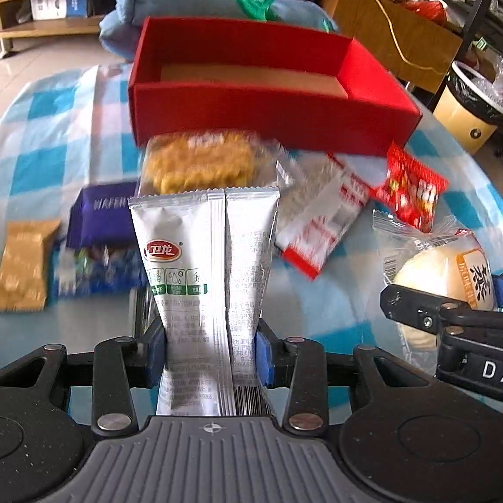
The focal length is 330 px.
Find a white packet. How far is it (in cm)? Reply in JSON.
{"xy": [252, 209], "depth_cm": 13.9}
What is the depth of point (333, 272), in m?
0.24
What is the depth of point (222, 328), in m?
0.13
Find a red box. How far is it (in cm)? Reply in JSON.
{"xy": [272, 79], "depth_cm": 36.3}
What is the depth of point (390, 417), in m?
0.06
